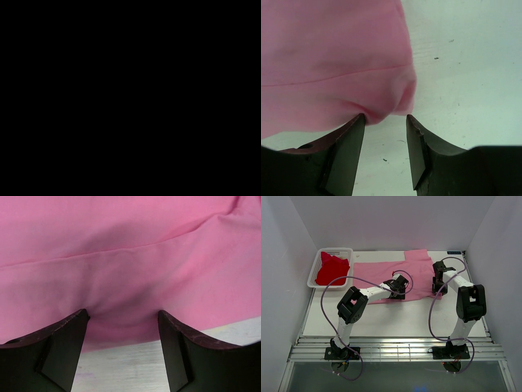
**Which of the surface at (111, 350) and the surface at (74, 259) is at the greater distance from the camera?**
surface at (111, 350)

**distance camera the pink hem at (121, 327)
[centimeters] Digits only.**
15.8

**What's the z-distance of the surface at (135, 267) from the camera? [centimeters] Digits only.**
14.3

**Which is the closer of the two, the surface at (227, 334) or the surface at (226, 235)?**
surface at (226, 235)

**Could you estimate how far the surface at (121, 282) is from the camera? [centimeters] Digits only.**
14.4

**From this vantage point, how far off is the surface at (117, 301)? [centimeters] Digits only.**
14.8

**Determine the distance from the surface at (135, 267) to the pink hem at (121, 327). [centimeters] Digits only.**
5.9

